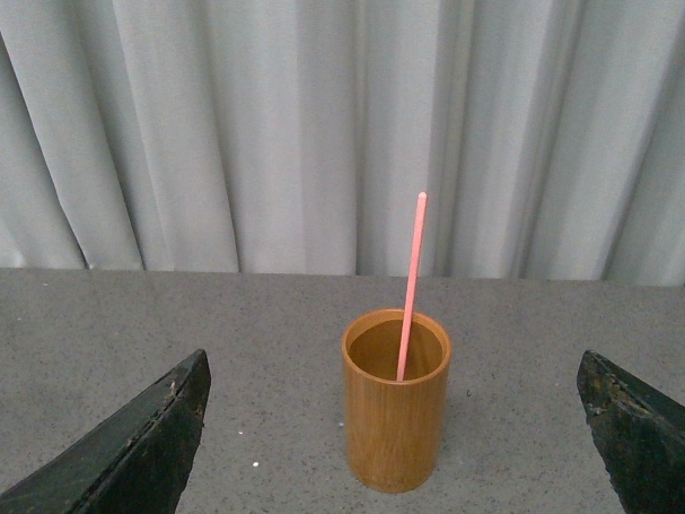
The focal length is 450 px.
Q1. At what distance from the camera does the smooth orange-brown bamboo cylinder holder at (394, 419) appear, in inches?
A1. approx. 12.4 inches

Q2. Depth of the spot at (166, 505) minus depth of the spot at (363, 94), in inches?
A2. approx. -18.7 inches

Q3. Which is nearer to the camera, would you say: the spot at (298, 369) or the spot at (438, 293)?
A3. the spot at (298, 369)

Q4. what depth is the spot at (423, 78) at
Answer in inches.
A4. approx. 20.3 inches

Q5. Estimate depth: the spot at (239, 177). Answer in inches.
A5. approx. 24.0 inches

